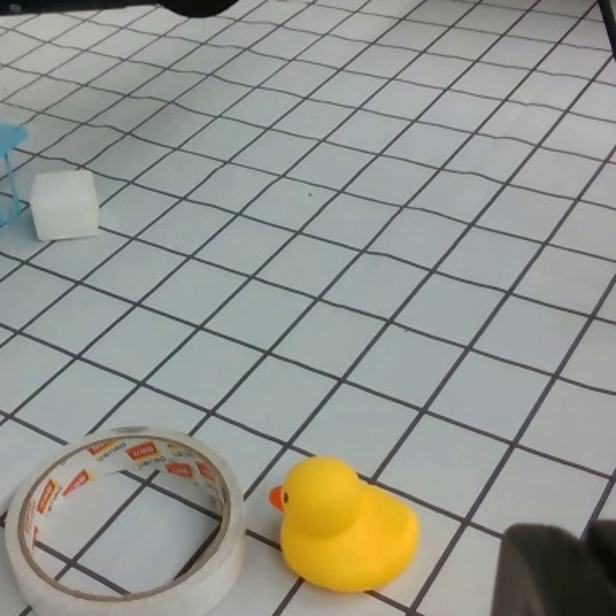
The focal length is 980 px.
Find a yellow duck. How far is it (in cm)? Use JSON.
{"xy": [349, 537], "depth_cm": 35.8}
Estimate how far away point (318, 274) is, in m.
0.526
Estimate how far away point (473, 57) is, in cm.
73.1
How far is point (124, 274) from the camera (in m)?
0.542
